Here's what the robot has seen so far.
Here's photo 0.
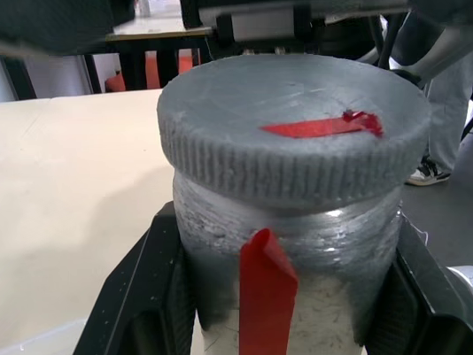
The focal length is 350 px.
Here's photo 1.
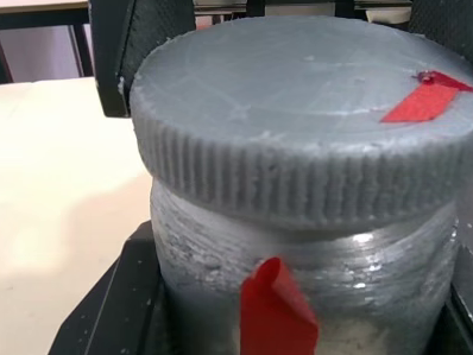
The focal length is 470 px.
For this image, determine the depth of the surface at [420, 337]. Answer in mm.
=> 63
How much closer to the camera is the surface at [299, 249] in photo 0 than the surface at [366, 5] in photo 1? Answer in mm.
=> 73
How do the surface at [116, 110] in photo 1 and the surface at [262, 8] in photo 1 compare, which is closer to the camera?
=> surface at [116, 110] in photo 1
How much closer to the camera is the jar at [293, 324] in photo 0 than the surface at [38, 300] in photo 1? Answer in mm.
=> 223
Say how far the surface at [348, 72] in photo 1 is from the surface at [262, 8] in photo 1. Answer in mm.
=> 77
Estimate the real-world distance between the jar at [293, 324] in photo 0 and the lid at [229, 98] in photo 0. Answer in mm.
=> 43
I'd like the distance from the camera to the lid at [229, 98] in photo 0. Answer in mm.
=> 64
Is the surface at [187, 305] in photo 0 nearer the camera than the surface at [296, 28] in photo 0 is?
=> Yes.
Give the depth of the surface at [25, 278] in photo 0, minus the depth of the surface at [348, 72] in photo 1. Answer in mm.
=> 206
